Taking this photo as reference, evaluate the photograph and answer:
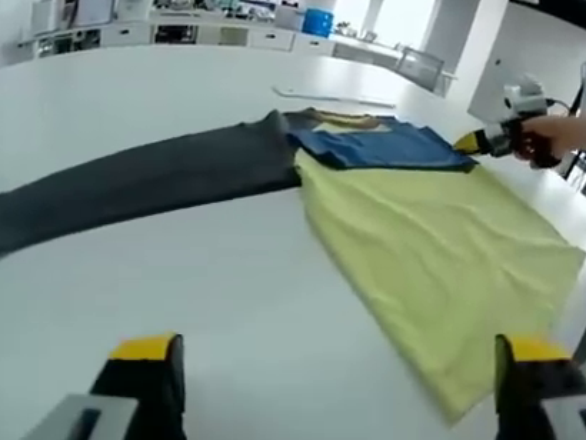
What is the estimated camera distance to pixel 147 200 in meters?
0.233

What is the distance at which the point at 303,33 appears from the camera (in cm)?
230.5

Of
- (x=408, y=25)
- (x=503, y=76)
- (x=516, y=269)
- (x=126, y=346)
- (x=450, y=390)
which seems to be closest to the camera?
(x=126, y=346)

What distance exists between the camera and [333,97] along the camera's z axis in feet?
1.882

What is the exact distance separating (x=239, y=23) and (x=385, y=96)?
211.8 cm

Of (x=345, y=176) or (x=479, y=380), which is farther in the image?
(x=345, y=176)

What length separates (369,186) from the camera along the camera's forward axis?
0.311 metres

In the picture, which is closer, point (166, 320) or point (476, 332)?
point (166, 320)

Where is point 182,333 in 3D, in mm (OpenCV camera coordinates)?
(-64, 63, 154)

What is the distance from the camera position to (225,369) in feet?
0.470

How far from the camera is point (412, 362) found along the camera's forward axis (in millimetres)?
159

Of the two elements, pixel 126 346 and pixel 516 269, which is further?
pixel 516 269

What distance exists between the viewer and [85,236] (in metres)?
0.190

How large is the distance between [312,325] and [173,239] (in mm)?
115

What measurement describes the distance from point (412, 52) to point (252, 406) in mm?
3421

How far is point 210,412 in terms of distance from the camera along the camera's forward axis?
4.84 inches

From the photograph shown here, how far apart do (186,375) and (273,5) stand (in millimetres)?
6710

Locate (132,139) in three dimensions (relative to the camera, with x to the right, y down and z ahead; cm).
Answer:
(-19.1, -9.1, 30.8)

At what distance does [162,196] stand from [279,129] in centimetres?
19.4

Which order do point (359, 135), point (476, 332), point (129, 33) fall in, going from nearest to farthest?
point (476, 332)
point (359, 135)
point (129, 33)

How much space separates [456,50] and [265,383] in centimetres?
478.1

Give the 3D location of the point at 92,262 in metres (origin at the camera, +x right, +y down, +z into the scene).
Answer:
(-0.141, 0.030, 0.175)

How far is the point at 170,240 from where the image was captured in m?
0.207
